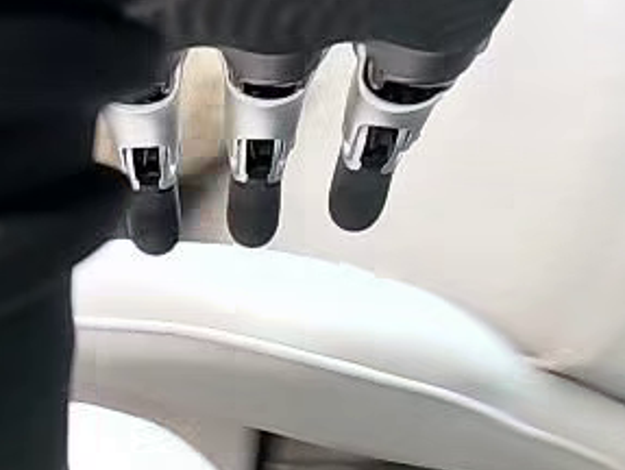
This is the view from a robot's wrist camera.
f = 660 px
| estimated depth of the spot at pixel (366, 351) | 388 mm. |
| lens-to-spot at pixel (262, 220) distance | 172 mm. |
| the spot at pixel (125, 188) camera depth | 66 mm. |
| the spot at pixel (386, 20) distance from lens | 88 mm. |
